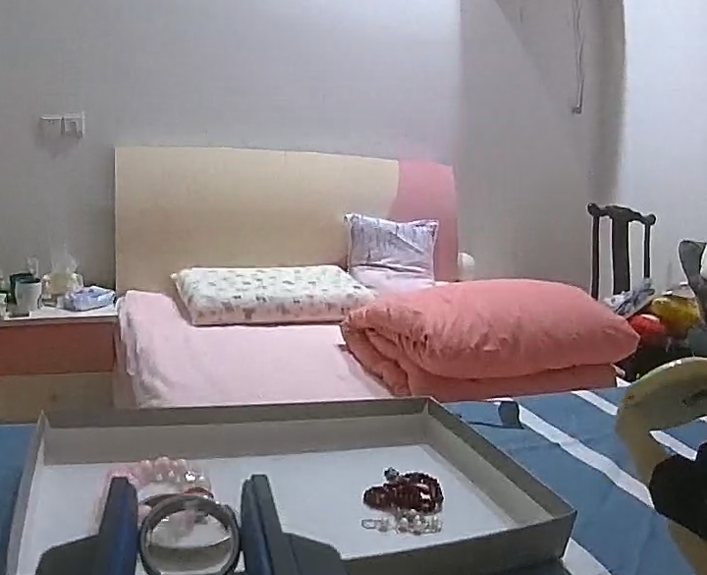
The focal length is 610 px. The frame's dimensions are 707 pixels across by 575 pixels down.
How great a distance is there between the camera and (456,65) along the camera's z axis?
8.907 feet

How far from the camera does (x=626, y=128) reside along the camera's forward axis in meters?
3.08

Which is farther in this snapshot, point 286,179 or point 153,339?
point 286,179

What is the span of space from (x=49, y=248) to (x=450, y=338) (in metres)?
1.55

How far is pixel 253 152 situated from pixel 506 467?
2.06 m

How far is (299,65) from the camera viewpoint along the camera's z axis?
2.39 metres

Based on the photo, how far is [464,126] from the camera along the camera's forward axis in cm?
278.0

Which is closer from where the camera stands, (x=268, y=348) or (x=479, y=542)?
(x=479, y=542)

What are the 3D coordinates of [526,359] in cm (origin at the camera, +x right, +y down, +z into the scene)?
(43.0, 16.3, 143.2)

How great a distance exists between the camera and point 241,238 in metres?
2.32

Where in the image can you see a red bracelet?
(405, 494)

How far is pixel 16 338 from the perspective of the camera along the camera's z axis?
5.815 feet

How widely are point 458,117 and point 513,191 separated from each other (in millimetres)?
474

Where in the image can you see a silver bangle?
[190, 544]

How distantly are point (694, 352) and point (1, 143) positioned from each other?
2.74 meters

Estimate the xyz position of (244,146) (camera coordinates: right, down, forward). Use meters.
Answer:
(-0.415, -0.566, 2.353)

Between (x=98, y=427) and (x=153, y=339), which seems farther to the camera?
(x=153, y=339)

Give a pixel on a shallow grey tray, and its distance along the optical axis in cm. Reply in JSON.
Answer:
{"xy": [508, 485], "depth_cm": 41.1}

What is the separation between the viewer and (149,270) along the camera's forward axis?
2.19 m

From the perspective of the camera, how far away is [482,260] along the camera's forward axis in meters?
2.93
